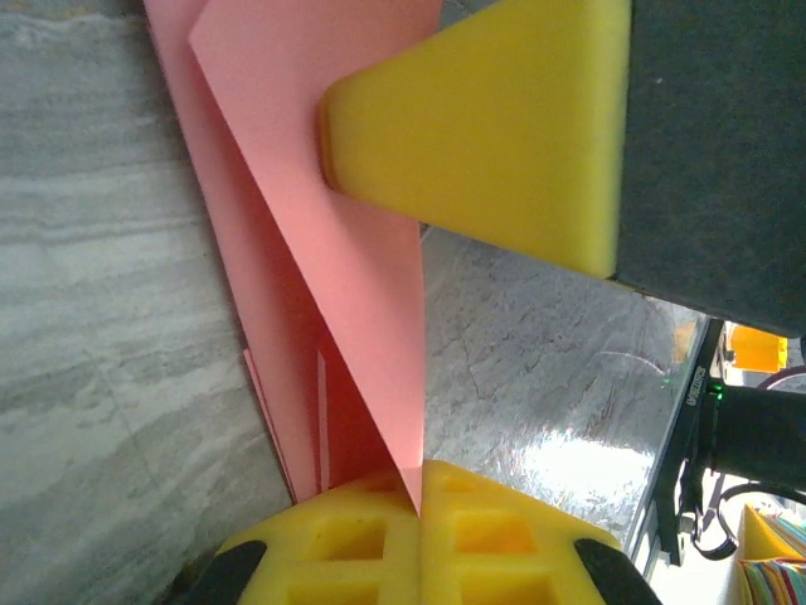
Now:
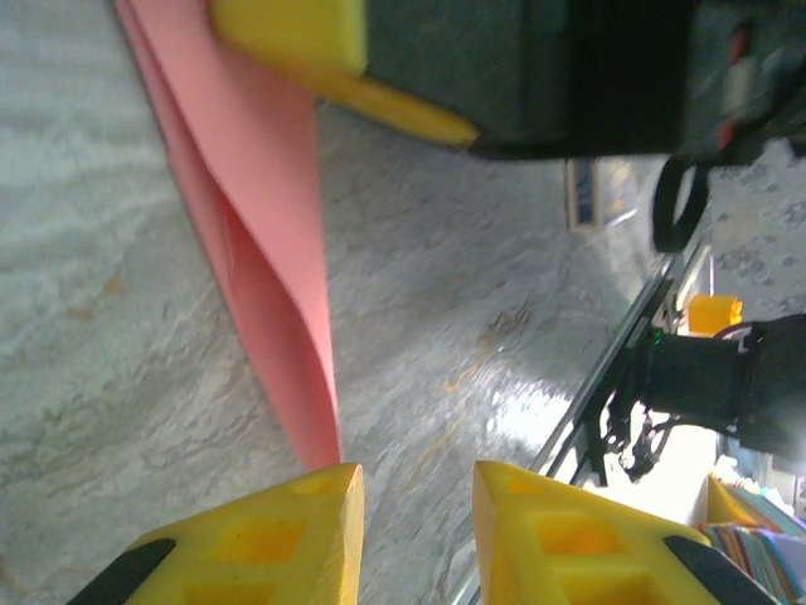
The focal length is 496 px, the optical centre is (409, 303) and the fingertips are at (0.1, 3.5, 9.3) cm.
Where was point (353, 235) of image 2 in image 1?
[457, 387]
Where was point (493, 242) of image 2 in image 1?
[584, 338]
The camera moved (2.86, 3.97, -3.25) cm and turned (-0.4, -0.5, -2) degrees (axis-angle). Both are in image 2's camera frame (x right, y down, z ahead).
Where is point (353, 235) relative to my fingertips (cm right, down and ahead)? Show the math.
Match in image 1: (457, 387)
Lens distortion: small
With the camera's turn undone = (457, 387) rotated by (0.4, 0.5, 2) degrees = (458, 385)
Disparity in y = 385 − 235 = 150 px
Pixels from centre = 385 − 303 = 82 px
Depth = (focal length × move down − pixels from centre × move ahead) / disparity = (496 × 3.97 − 82 × (-3.25)) / 150 = (1969.12 − (-266.5)) / 150 = 2235.62 / 150 = 14.9 cm
Right of the camera = (x − centre x) × depth / focal length = (353 − 409) × 14.9 / 496 = -1.7 cm
Down from the camera = (y − centre y) × depth / focal length = (235 − 303) × 14.9 / 496 = -2.0 cm
From the fingertips = (right, down, depth) − fingertips = (-1.7, -2.0, 14.9) − (0.1, 3.5, 9.3) = (-1.8, -5.5, 5.6) cm
Between the fingers? no
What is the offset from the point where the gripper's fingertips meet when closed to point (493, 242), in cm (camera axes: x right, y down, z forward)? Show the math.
Match in image 1: (584, 338)
Lens distortion: small
With the camera's turn undone = (584, 338) rotated by (0.4, 0.5, 2) degrees = (588, 341)
Disparity in y = 341 − 242 = 99 px
Pixels from centre = 341 − 303 = 38 px
Depth = (focal length × move down − pixels from centre × move ahead) / disparity = (496 × 3.97 − 38 × (-3.25)) / 99 = (1969.12 − (-123.5)) / 99 = 2092.62 / 99 = 21.1 cm
Right of the camera = (x − centre x) × depth / focal length = (493 − 409) × 21.1 / 496 = 3.6 cm
Down from the camera = (y − centre y) × depth / focal length = (242 − 303) × 21.1 / 496 = -2.6 cm
From the fingertips = (right, down, depth) − fingertips = (3.6, -2.6, 21.1) − (0.1, 3.5, 9.3) = (3.5, -6.1, 11.8) cm
Between the fingers? no
